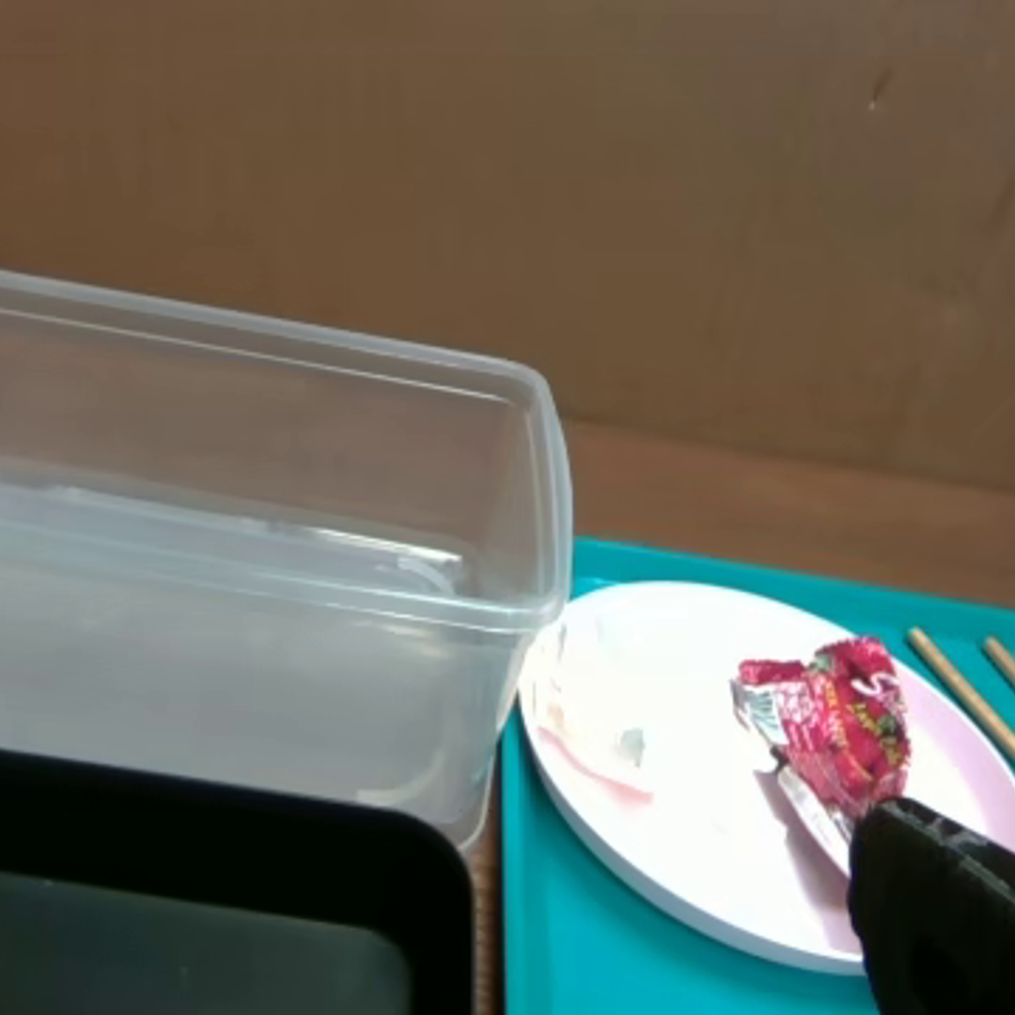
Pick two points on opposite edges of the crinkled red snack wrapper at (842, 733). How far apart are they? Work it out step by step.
Real size ≈ 4.9 cm
Opposite edges: (776, 749), (902, 719)
Size in pixels = √((902 − 776)² + (749 − 719)²) = 130 px
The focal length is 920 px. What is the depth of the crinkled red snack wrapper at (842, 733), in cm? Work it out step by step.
Distance = focal length × real size ÷ size in pixels = 920 × 4.9 ÷ 130 = 34.7 cm
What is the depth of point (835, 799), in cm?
31.1
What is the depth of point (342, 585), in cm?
23.6
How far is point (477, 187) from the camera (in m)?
0.553
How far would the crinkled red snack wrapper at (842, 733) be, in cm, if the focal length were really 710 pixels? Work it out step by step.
Distance = focal length × real size ÷ size in pixels = 710 × 4.9 ÷ 130 = 26.8 cm
